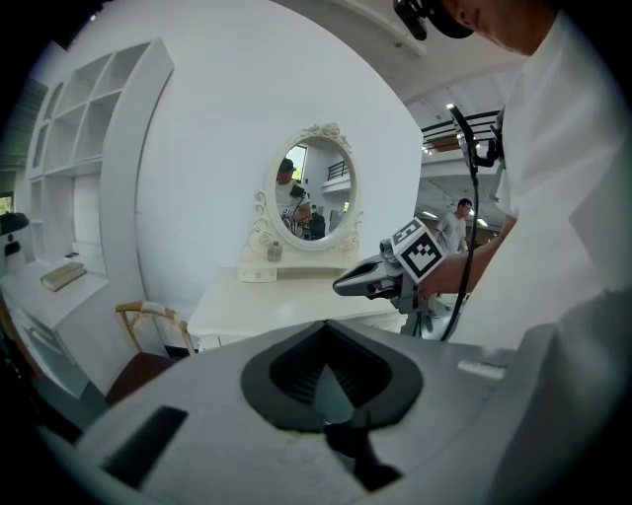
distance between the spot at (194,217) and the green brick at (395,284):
green brick not found
farther object (the bottle | the spot at (252,290)):
the bottle
true distance the spot at (435,291) to the spot at (410,304):
5.5 cm
